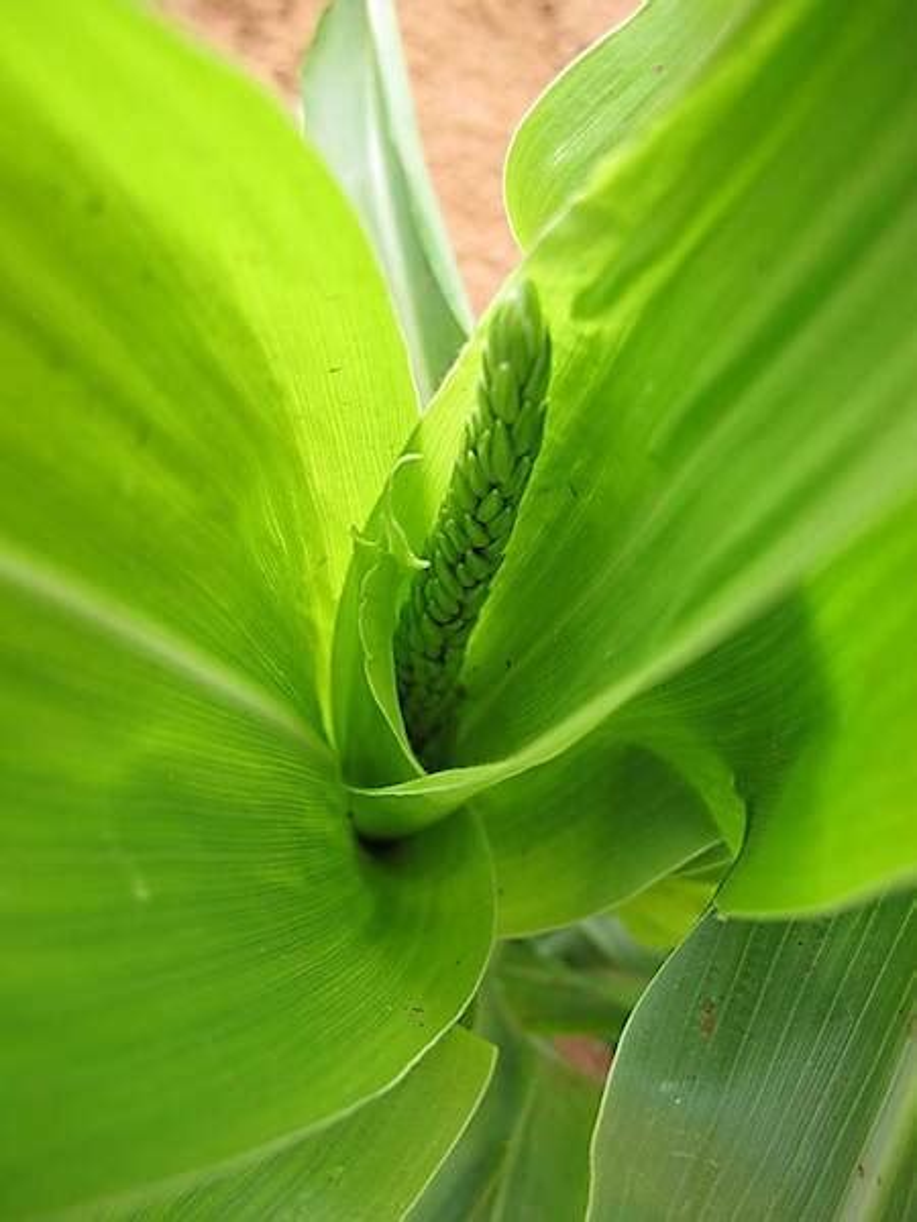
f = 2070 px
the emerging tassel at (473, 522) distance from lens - 0.388 m
